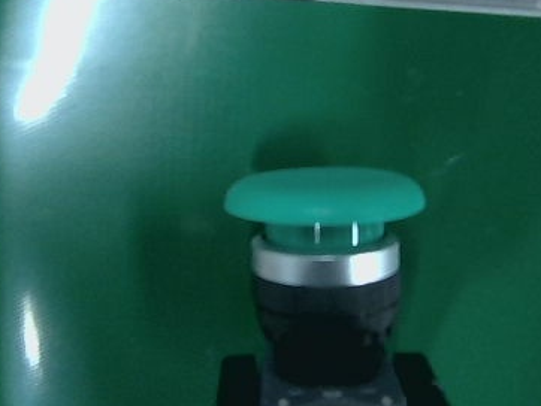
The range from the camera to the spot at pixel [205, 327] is 171 mm.
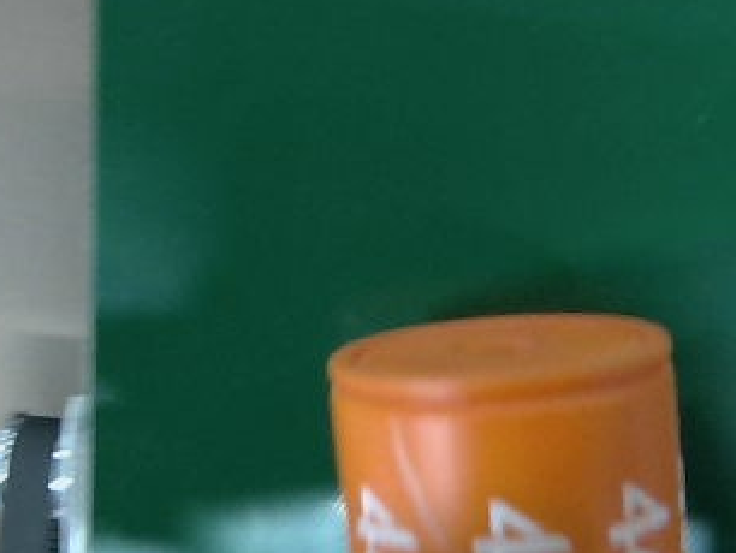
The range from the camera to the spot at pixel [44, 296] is 247 mm.
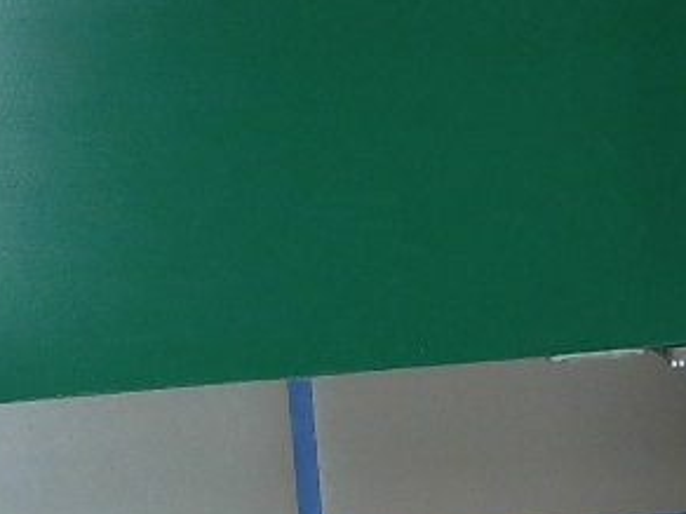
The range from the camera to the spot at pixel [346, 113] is 369 mm.
